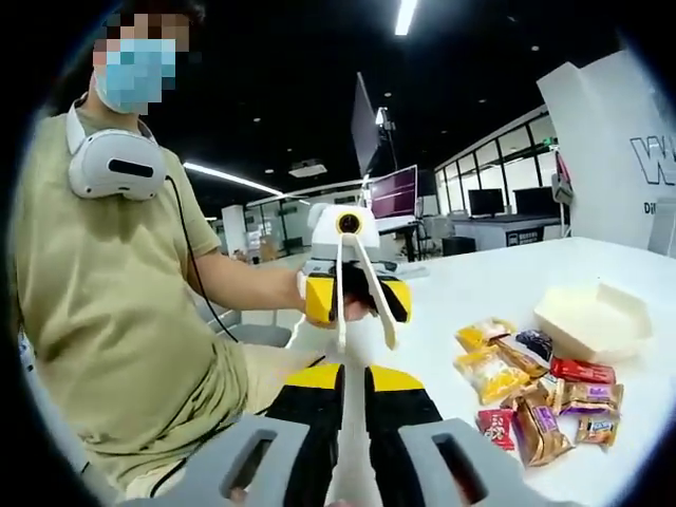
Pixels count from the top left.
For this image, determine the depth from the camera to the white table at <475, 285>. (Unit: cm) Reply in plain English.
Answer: The estimated depth of the white table at <475, 285> from the camera is 41.9cm.
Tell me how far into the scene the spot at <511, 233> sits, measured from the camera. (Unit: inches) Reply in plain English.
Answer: The camera is separated from the spot at <511, 233> by 72.6in.
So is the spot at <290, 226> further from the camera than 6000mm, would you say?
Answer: No
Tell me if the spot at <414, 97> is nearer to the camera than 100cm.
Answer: No
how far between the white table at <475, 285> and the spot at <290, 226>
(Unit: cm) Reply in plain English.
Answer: From the white table at <475, 285> to the spot at <290, 226> it is 482.8cm.
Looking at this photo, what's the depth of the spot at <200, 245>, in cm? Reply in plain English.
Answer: From the lens, the spot at <200, 245> is about 33.2cm away.
